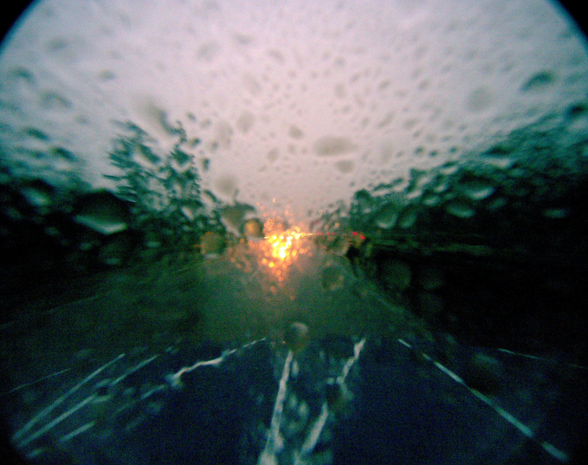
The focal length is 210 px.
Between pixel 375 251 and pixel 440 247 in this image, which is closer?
pixel 440 247

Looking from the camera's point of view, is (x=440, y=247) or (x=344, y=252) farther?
(x=344, y=252)

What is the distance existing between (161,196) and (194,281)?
49.9 meters

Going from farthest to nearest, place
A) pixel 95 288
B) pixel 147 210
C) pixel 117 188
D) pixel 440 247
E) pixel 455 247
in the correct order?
1. pixel 147 210
2. pixel 117 188
3. pixel 95 288
4. pixel 440 247
5. pixel 455 247

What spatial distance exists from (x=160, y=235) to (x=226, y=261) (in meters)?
37.2

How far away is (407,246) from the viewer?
704 cm

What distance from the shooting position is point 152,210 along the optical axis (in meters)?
48.8

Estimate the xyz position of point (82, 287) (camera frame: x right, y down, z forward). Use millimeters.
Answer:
(-7773, 1905, 7527)

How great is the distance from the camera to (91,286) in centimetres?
758

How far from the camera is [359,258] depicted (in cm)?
986

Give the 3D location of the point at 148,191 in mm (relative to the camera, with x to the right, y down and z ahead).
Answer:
(-33183, -9824, 46571)

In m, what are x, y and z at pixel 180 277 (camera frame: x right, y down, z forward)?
(-4.81, 1.79, 8.66)

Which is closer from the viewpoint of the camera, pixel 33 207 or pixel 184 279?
pixel 184 279

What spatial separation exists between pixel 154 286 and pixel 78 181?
4819cm

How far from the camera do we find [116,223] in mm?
28619

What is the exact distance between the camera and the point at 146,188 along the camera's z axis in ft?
152

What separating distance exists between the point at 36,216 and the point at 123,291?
972 cm

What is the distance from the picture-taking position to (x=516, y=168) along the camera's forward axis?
35.3 m

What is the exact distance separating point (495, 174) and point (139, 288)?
5436cm

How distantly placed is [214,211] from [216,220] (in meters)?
2.13

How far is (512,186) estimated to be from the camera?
31181 mm

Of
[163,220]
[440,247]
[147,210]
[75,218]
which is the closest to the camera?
[440,247]

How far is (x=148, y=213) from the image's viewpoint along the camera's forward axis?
156 feet
